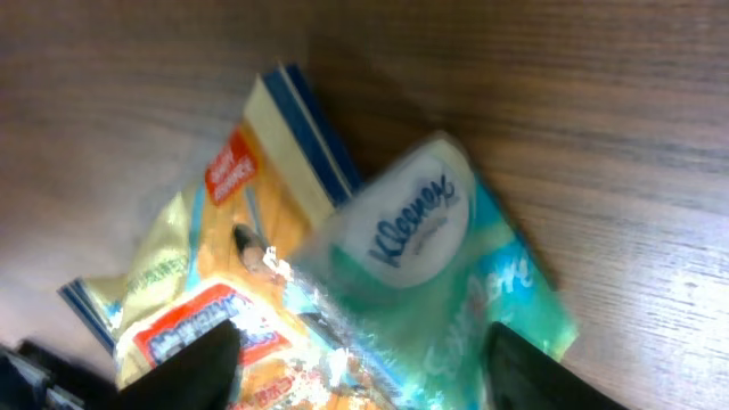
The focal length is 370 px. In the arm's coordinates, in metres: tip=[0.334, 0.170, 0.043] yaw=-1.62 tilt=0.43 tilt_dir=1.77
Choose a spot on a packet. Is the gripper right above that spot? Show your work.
Packet: at (416, 267)
Spot straight below the gripper: (417, 238)
Error right in the picture ~ 0.011 m
Error up in the picture ~ 0.022 m (measured parallel to the ground, though from here the point appears below the landing spot)
Picture right, in the arm's axes = (cos(yaw), sin(yaw)) = (cos(-1.62), sin(-1.62)) = (-0.049, -0.999)
Picture up, in the arm's axes = (-sin(yaw), cos(yaw)) = (0.999, -0.049)
Move = error right * picture right + error up * picture up = 0.011 * (-0.049, -0.999) + 0.022 * (0.999, -0.049) = (0.021, -0.012) m
Goal = tip + move = (0.334, 0.170) + (0.021, -0.012) = (0.355, 0.158) m
Length of the move = sqrt(0.021**2 + (-0.012)**2) = 0.024 m
Lined up (within 0.02 m)? 0.024 >= 0.02, so no
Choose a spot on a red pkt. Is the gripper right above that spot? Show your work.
Red pkt: at (231, 169)
Spot straight below the gripper: (417, 238)
Error right in the picture ~ -0.053 m
Error up in the picture ~ 0.028 m
Picture right, in the arm's axes = (cos(yaw), sin(yaw)) = (cos(-1.62), sin(-1.62)) = (-0.049, -0.999)
Picture up, in the arm's axes = (-sin(yaw), cos(yaw)) = (0.999, -0.049)
Move = error right * picture right + error up * picture up = -0.053 * (-0.049, -0.999) + 0.028 * (0.999, -0.049) = (0.031, 0.052) m
Goal = tip + move = (0.334, 0.170) + (0.031, 0.052) = (0.365, 0.222) m
Length of the move = sqrt(0.031**2 + 0.052**2) = 0.061 m
Lined up (within 0.02 m)? 0.061 >= 0.02, so no
